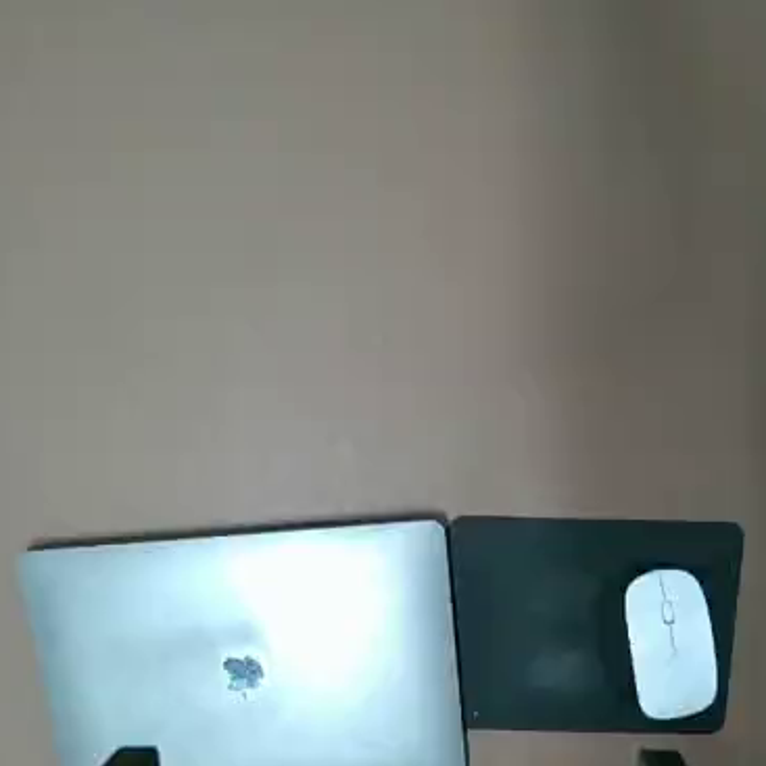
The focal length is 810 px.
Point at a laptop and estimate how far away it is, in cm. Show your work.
Pixel: (284, 662)
Opposite edges: (46, 684), (456, 656)
Size in the image = sqrt((456 - 46)^2 + (684 - 656)^2) = 411 px
Physical size ≈ 30.6 cm
Distance from the camera = focal length * physical size / size in the image = 810 * 30.6 / 411 = 60.3 cm
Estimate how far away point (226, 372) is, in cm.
55.4
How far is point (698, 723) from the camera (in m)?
0.602
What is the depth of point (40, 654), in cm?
59.5
